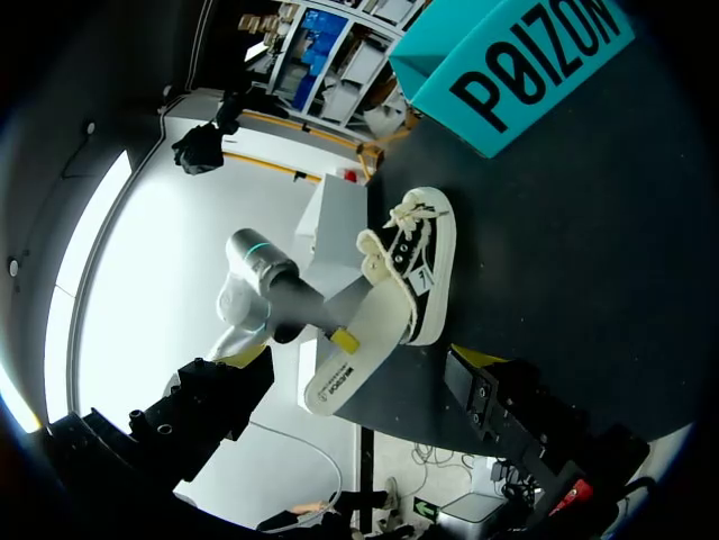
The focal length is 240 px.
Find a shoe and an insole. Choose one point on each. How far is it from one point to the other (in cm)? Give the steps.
Shoe: at (410, 252), depth ≈ 32.3 cm
Insole: at (380, 321), depth ≈ 34.0 cm
Difference across the image ≈ 10.7 cm
Depth difference = 34.0 − 32.3 = 1.7 cm
Distance = √(difference across the image² + depth difference²) = √(10.7² + 1.7²) = 10.8 cm
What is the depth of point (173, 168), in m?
1.60
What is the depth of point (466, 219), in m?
0.33
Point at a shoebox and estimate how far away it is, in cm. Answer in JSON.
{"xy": [490, 95], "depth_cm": 19.8}
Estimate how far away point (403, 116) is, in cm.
200.1
